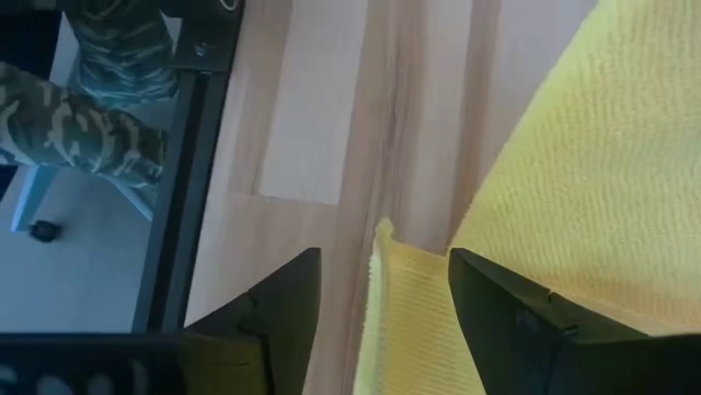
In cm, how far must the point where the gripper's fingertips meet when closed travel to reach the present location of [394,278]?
2.5

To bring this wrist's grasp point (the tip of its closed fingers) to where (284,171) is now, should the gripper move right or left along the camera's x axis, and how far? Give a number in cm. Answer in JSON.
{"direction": "left", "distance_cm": 3.8}

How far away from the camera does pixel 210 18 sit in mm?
130

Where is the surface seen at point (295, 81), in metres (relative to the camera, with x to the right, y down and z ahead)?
(-0.024, -0.050, 0.152)

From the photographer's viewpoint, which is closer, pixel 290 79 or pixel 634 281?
pixel 634 281

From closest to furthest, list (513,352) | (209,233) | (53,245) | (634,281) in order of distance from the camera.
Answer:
(513,352), (634,281), (209,233), (53,245)

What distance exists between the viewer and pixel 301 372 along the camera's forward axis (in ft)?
0.272

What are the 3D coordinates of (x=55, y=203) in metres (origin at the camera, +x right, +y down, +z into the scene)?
(-0.862, 0.010, 1.024)

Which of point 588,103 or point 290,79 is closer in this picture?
point 588,103

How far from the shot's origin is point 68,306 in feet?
3.215

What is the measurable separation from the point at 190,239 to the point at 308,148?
2.43 inches

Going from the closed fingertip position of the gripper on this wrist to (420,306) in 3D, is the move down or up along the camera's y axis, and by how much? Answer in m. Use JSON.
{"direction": "down", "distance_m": 0.020}

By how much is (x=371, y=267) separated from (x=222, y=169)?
7.4 centimetres

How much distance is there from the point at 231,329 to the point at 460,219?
0.335ft

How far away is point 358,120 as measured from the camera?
5.80 inches

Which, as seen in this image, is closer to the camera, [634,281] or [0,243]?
[634,281]

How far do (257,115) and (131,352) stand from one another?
12.8 centimetres

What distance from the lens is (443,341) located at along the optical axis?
0.126 meters

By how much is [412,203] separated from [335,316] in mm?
53

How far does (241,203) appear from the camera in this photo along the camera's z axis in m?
0.147

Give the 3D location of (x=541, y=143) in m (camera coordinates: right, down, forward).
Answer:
(0.068, -0.020, 0.128)

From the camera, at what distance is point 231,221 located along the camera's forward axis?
0.147 meters

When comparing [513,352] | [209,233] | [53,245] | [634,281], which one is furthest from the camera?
[53,245]

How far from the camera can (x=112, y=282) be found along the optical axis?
0.976m

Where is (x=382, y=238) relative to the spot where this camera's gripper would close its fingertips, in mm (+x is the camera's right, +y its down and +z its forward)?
(1, -4, 25)

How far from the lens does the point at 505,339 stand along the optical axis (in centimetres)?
7.4

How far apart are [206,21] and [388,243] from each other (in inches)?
4.20
